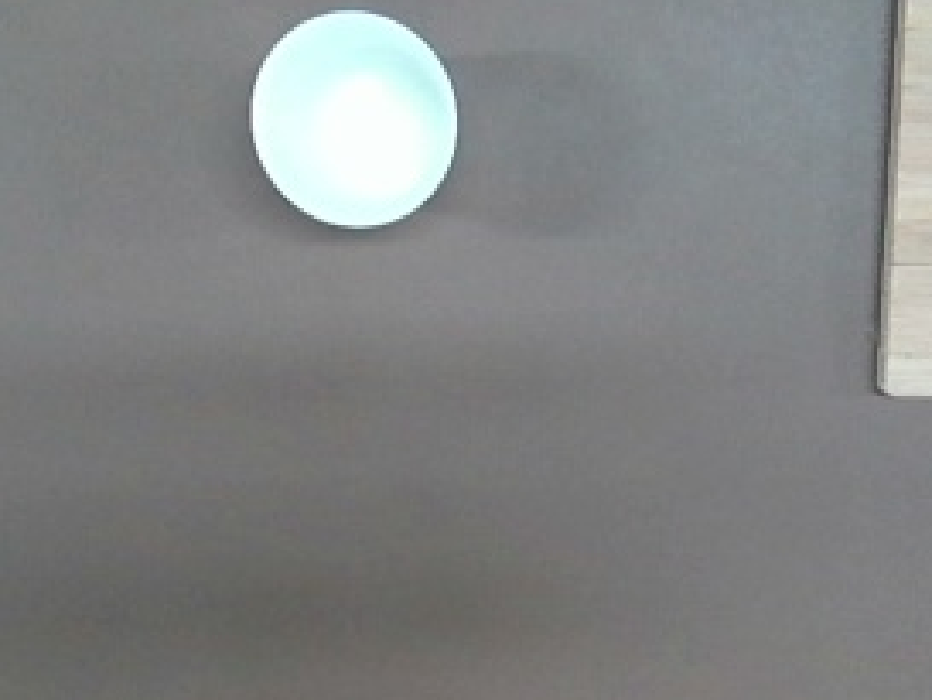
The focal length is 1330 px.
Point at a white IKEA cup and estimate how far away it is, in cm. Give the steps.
Pixel: (356, 104)
Opposite edges: (353, 11), (353, 227)
Size in pixels = 227 - 11 = 216 px
Real size ≈ 7.7 cm
Depth = focal length · real size / size in pixels = 1330 · 7.7 / 216 = 47.4 cm
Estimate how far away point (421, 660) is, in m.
0.61
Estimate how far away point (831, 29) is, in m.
0.54
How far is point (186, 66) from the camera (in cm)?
55.7
